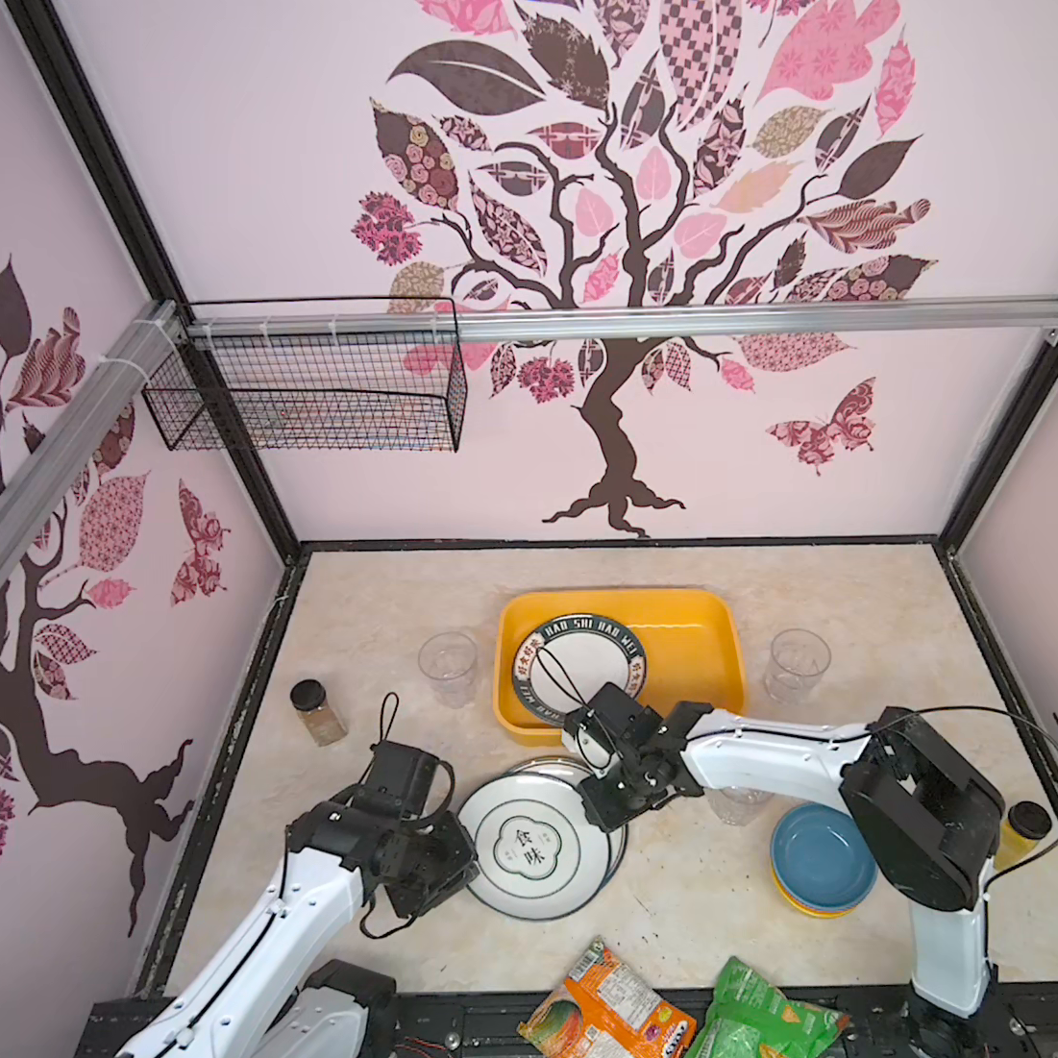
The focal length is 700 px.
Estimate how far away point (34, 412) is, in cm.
70.6
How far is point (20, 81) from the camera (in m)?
0.69
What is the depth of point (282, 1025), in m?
0.59
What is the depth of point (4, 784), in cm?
67.9
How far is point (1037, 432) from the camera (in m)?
1.05
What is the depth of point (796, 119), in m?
0.78
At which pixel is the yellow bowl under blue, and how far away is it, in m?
(818, 914), 0.797 m
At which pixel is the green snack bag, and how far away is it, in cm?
(753, 1033), 71.4 cm
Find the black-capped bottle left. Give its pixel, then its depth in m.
(322, 724), 0.945 m
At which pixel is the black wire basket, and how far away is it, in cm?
(369, 392), 80.9 cm
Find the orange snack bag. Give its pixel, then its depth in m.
(610, 1039), 0.735 m
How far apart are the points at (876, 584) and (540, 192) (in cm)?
79.3
